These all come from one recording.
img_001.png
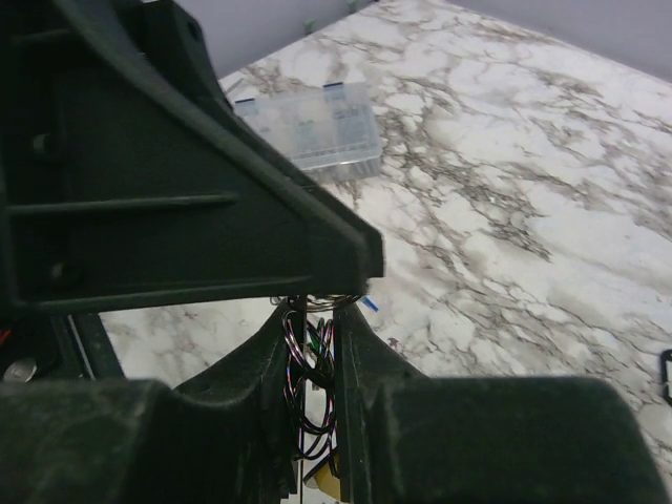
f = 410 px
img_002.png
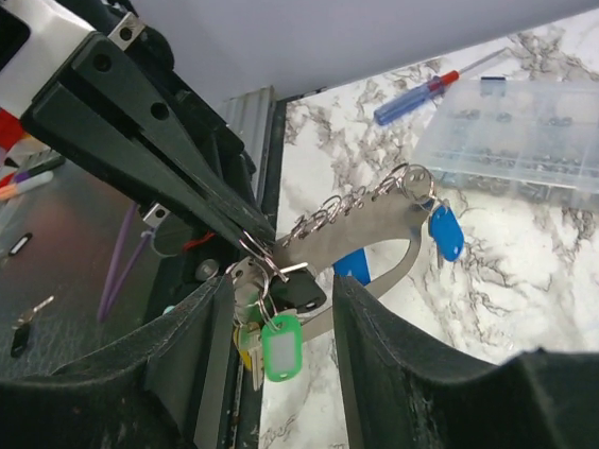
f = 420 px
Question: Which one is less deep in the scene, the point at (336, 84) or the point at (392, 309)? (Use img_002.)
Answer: The point at (392, 309)

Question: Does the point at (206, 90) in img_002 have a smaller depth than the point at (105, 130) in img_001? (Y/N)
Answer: N

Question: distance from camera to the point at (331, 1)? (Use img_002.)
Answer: Approx. 24 inches

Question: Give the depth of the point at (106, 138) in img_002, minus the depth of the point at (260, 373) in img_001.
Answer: 5 inches

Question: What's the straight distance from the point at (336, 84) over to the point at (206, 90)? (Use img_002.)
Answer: Approx. 9 inches

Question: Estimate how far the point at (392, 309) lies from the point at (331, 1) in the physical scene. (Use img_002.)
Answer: Approx. 19 inches

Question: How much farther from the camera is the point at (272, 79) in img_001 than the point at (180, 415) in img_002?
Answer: 22 inches

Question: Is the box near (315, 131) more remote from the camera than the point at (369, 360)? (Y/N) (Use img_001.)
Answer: Y

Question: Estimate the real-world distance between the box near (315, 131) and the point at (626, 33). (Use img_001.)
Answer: Approx. 17 inches

